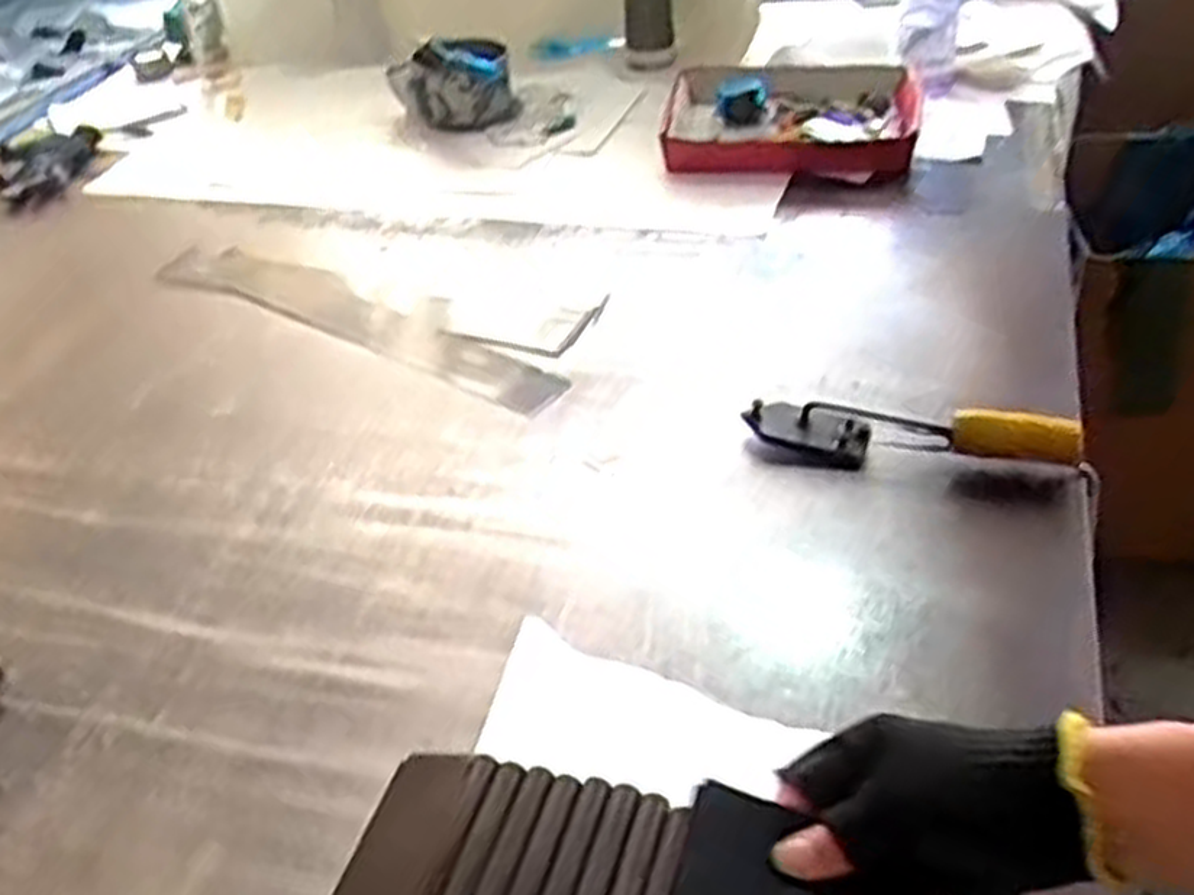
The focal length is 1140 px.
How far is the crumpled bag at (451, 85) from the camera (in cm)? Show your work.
Opposite edges: (388, 82), (511, 82)
Real size ≈ 17.2 cm
Size in the image = 511 - 388 = 123 px
Depth = focal length · real size / size in the image = 1140 · 17.2 / 123 = 159.4 cm
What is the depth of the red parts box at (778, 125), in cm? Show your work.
Opposite edges: (661, 124), (920, 124)
Real size ≈ 34.0 cm
Size in the image = 920 - 661 = 259 px
Depth = focal length · real size / size in the image = 1140 · 34.0 / 259 = 149.7 cm
